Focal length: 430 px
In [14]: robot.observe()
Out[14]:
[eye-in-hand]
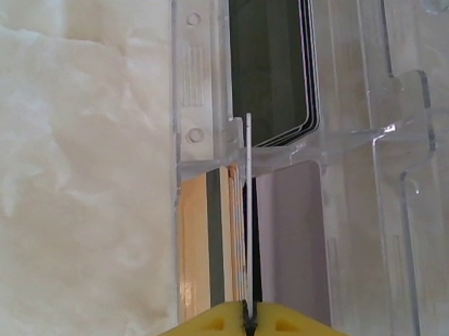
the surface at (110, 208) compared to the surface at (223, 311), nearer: the surface at (223, 311)
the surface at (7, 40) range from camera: 8.5 inches
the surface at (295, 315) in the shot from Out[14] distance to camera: 3.3 inches
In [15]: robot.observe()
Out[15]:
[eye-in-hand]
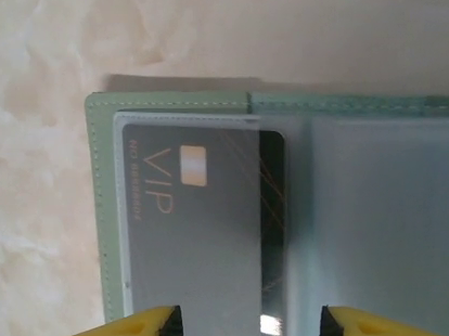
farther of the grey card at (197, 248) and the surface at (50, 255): the surface at (50, 255)
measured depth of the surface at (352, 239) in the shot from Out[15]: 3.8 inches
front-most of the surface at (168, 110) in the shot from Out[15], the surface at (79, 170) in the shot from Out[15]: the surface at (168, 110) in the shot from Out[15]
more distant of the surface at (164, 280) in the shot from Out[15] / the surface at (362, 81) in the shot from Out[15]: the surface at (164, 280) in the shot from Out[15]
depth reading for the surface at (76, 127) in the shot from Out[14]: 8.3 inches
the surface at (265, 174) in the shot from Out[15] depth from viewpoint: 4.2 inches
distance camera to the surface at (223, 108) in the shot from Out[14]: 8.4 inches
